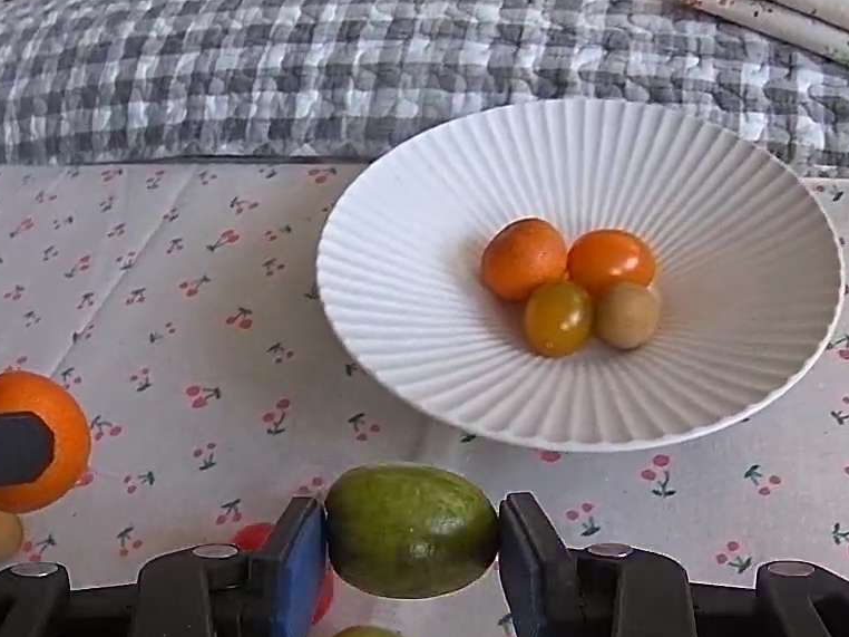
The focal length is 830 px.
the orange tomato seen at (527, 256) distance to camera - 13.3 inches
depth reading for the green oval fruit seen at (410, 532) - 5.2 inches
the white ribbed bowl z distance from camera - 13.4 inches
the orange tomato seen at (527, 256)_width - 1.5 inches
